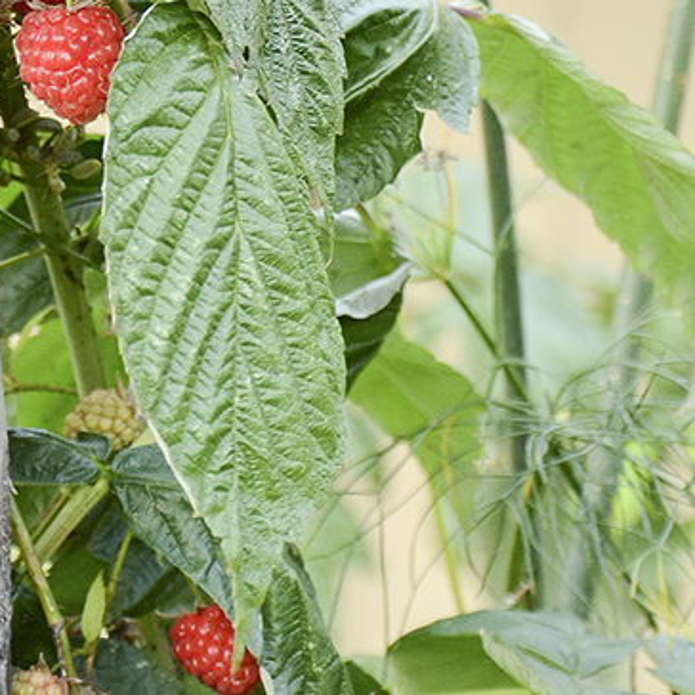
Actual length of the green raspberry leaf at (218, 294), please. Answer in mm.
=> 99 mm.
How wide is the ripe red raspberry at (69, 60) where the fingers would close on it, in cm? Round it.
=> 2 cm.
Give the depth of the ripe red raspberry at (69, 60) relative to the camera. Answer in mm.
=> 373 mm.
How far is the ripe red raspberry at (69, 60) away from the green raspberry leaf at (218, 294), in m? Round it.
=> 0.05 m.
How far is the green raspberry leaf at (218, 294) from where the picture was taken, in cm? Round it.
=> 35 cm.
